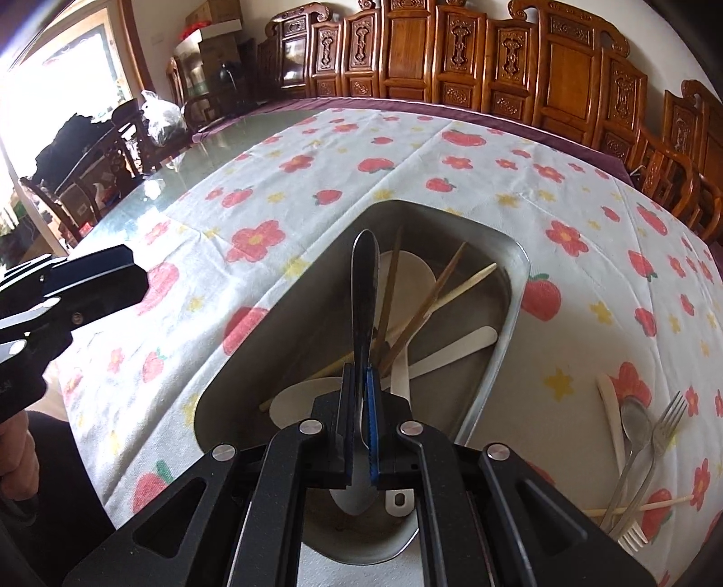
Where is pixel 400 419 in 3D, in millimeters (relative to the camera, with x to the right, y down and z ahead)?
(14, 39, 88)

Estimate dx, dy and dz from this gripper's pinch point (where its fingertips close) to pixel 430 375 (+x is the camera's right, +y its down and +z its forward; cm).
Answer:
(4.5, 1.0, 4.4)

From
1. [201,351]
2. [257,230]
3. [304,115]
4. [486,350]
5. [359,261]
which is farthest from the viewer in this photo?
[304,115]

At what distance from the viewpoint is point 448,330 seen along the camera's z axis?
0.625ft

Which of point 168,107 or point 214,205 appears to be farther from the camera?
point 168,107

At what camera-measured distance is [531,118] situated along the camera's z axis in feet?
2.478

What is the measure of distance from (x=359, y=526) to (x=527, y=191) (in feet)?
1.273

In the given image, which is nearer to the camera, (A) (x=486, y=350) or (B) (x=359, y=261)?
(B) (x=359, y=261)

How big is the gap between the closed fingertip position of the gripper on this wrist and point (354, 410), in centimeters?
3.8

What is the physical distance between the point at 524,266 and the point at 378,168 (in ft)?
0.856

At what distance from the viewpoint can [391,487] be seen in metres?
0.066

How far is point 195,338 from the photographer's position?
21.1 centimetres

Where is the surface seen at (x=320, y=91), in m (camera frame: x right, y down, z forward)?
(-0.214, -1.159, 1.179)

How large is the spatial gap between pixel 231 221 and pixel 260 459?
31.1 cm

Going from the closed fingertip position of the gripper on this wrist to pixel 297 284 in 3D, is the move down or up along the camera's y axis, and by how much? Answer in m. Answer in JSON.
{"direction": "up", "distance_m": 0.049}

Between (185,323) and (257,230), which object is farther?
(257,230)

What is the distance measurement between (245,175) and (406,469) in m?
0.460

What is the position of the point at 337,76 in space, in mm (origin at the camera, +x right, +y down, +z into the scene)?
(-114, -1175, 1073)

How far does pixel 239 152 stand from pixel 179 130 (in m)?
1.350

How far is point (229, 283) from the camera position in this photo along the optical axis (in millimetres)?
245

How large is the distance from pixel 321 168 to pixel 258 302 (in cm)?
23.9

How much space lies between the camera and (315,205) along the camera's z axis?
0.997 ft

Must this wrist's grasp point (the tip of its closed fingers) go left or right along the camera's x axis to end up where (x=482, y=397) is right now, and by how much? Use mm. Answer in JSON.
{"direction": "right", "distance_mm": 57}

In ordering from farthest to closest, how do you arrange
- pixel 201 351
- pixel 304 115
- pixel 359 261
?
pixel 304 115
pixel 201 351
pixel 359 261

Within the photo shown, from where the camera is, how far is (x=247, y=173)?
1.298 feet

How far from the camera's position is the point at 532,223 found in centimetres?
25.3

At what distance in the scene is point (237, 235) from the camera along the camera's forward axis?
11.40 inches
